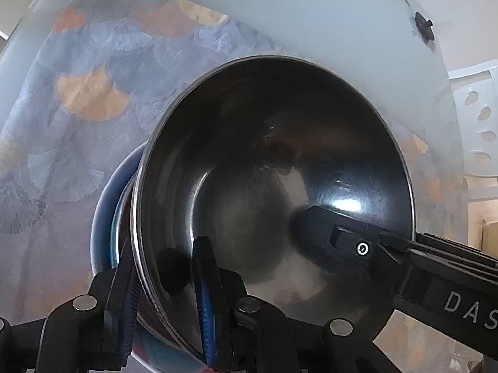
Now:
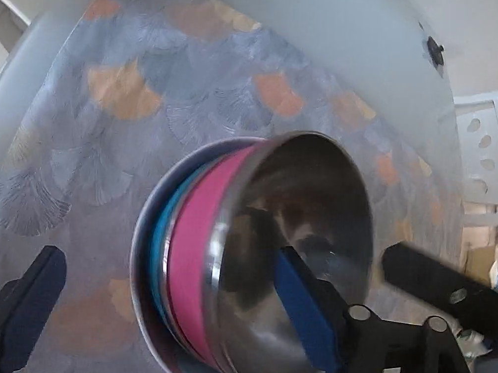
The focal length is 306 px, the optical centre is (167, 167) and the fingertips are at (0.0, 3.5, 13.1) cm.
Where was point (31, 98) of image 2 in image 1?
[9, 110]
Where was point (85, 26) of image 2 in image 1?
[55, 39]
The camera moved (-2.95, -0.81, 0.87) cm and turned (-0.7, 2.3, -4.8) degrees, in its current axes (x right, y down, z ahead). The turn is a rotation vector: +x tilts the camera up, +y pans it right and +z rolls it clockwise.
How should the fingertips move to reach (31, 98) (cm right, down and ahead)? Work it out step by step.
Match in image 1: (9, 110)
Lens distortion: too large to triangulate
Depth ≈ 18.3 cm
Right of the camera ≈ -8.9 cm
Down from the camera ≈ -4.5 cm
Offset = (right, down, depth) - fingertips = (-8.9, -4.5, 18.3) - (0.0, 3.5, 13.1) = (-8.9, -8.0, 5.2) cm
Between the fingers? no
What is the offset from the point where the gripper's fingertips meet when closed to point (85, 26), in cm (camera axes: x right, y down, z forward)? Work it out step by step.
Match in image 1: (55, 39)
Lens distortion: too large to triangulate
Depth ≈ 20.6 cm
Right of the camera ≈ -6.1 cm
Down from the camera ≈ -10.6 cm
Offset = (right, down, depth) - fingertips = (-6.1, -10.6, 20.6) - (0.0, 3.5, 13.1) = (-6.1, -14.1, 7.5) cm
Between the fingers? no
